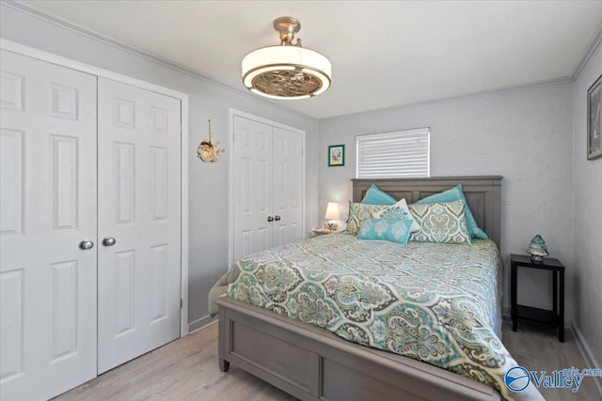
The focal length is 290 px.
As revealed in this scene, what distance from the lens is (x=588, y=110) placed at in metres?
2.24

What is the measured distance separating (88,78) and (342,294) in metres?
2.19

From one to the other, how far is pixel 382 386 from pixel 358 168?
10.0ft

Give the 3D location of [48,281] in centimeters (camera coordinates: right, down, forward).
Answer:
(-158, 51, 180)

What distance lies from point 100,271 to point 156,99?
1393mm

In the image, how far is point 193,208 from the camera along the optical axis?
266cm

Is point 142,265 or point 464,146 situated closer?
point 142,265

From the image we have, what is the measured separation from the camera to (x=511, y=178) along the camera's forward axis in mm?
3043

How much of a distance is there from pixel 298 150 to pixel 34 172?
2.81 meters

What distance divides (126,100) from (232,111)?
105 cm

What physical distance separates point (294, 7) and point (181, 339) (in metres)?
2.71

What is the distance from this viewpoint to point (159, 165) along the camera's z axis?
2373 mm

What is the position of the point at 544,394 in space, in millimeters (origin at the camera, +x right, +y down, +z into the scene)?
(1588, 1272, 1878)

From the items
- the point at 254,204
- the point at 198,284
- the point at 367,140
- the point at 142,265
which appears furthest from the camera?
the point at 367,140

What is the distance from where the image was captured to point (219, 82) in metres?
2.84

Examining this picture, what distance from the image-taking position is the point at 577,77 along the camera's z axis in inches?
104

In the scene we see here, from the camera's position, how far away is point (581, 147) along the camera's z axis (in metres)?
2.48

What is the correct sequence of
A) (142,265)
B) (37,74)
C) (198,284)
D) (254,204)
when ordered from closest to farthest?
(37,74) < (142,265) < (198,284) < (254,204)

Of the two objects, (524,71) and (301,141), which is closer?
(524,71)

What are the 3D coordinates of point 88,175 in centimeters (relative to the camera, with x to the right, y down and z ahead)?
(-145, -17, 197)

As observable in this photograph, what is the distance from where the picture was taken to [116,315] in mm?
2119

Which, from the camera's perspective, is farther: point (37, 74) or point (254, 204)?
point (254, 204)

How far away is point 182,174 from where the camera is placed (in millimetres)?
2551
